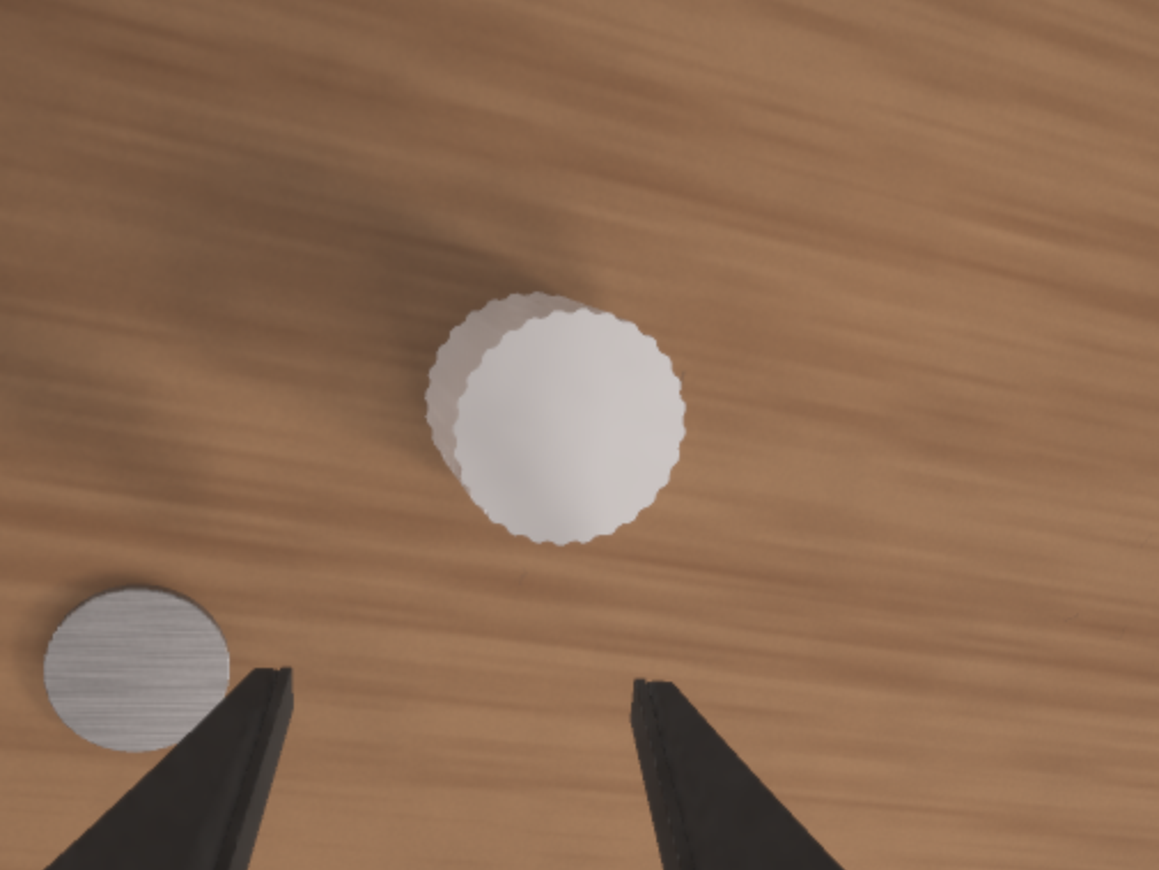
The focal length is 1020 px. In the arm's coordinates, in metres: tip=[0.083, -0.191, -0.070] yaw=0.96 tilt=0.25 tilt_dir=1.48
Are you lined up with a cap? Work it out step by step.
Cap: at (554, 416)
Spot straight below the gripper: (424, 605)
Gap right in the picture ≈ 0.011 m
Gap up in the picture ≈ 0.030 m
Picture right, in the arm's axes = (cos(yaw), sin(yaw)) = (cos(0.96), sin(0.96)) = (0.574, 0.819)
Picture up, in the arm's axes = (-sin(yaw), cos(yaw)) = (-0.819, 0.574)
Move = gap right × picture right + gap up × picture up = 0.011 × (0.574, 0.819) + 0.030 × (-0.819, 0.574) = (-0.018, 0.026) m
Goal = tip + move = (0.083, -0.191) + (-0.018, 0.026) = (0.065, -0.165) m
Length of the move = √((-0.018)² + 0.026²) = 0.032 m
Lined up (within 0.02 m)? 0.032 ≥ 0.02, so no
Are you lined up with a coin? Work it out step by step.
Coin: at (136, 666)
Spot straight below the gripper: (424, 605)
Gap right in the picture ≈ -0.038 m
Gap up in the picture ≈ -0.006 m
Picture right, in the arm's axes = (cos(yaw), sin(yaw)) = (cos(0.96), sin(0.96)) = (0.574, 0.819)
Picture up, in the arm's axes = (-sin(yaw), cos(yaw)) = (-0.819, 0.574)
Move = gap right × picture right + gap up × picture up = -0.038 × (0.574, 0.819) + (-0.006) × (-0.819, 0.574) = (-0.017, -0.035) m
Goal = tip + move = (0.083, -0.191) + (-0.017, -0.035) = (0.066, -0.226) m
Length of the move = √((-0.017)² + (-0.035)²) = 0.039 m
Lined up (within 0.02 m)? 0.039 ≥ 0.02, so no
